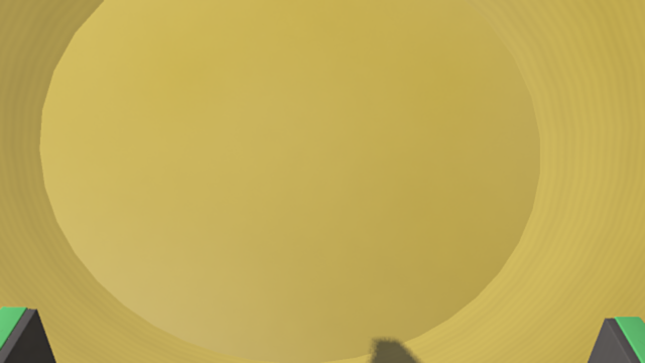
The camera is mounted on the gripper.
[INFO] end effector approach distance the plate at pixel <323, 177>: 6.4cm
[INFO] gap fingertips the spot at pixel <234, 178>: 6.9cm
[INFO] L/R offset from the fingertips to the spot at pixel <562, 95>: right by 6.5cm
